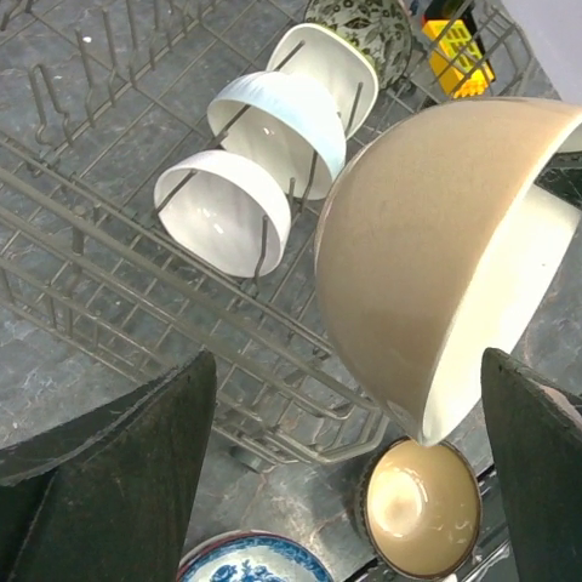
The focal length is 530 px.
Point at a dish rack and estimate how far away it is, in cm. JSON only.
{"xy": [17, 106], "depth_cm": 45.0}
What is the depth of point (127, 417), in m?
0.094
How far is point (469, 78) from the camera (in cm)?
68.1
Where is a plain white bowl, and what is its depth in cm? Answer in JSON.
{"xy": [221, 203], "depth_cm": 44.1}
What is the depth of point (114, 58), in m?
0.493
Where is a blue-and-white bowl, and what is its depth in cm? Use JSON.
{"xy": [256, 557], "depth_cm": 34.9}
